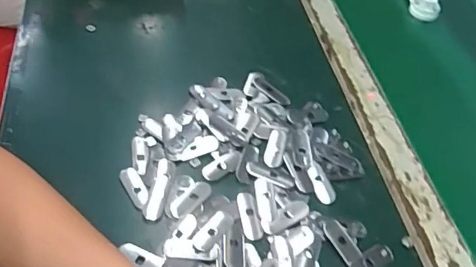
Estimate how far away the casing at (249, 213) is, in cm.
44.8
